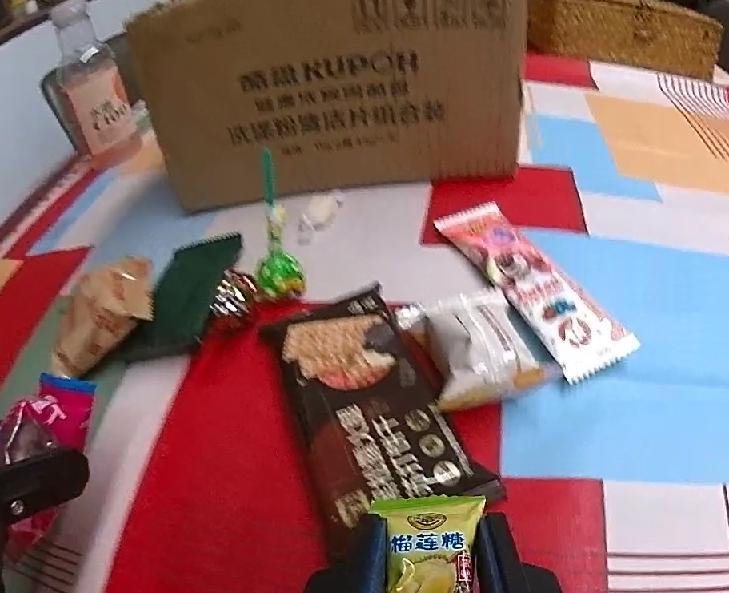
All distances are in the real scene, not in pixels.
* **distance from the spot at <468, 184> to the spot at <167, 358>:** 213 millimeters.
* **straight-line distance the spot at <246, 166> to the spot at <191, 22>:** 106 millimeters.
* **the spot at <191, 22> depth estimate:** 245 millimeters.
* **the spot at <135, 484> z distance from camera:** 189 millimeters.
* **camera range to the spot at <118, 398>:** 227 millimeters.
